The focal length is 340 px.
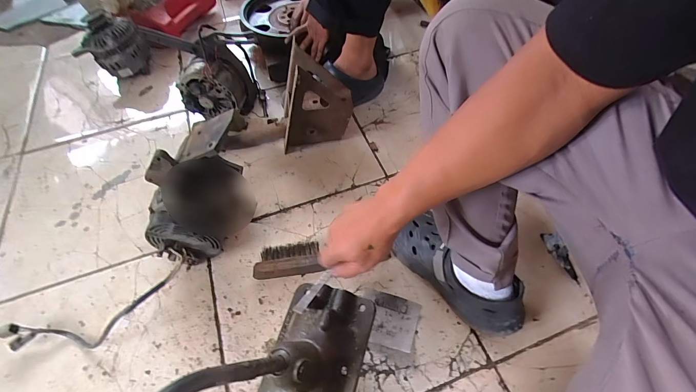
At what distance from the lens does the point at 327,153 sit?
795 mm

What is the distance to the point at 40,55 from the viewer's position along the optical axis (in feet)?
3.566

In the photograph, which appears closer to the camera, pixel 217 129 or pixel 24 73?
pixel 217 129

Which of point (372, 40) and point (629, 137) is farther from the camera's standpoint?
point (372, 40)

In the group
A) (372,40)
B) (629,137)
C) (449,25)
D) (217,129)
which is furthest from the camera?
(372,40)

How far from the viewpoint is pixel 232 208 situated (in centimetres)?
64.7

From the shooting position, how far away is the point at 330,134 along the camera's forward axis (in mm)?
779

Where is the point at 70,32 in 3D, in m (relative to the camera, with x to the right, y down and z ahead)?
(-0.920, -0.543, 1.122)

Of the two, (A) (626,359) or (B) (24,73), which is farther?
(B) (24,73)

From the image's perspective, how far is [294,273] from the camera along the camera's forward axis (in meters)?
0.628

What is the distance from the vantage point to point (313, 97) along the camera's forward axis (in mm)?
710

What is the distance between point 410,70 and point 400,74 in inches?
1.41

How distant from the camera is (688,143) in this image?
22.8 centimetres

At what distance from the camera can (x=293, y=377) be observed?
391 millimetres

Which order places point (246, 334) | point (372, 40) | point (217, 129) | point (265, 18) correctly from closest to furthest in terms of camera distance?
point (217, 129), point (246, 334), point (372, 40), point (265, 18)

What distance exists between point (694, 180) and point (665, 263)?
6.2 centimetres

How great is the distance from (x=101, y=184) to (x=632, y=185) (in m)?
0.936

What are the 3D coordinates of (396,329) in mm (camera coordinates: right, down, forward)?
(83, 224, 571)

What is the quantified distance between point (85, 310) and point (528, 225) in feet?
2.774

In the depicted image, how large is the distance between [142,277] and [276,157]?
1.182 feet

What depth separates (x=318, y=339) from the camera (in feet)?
1.474

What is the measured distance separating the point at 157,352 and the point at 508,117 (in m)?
0.622

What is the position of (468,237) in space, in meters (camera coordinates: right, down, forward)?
(0.167, 0.058, 0.470)
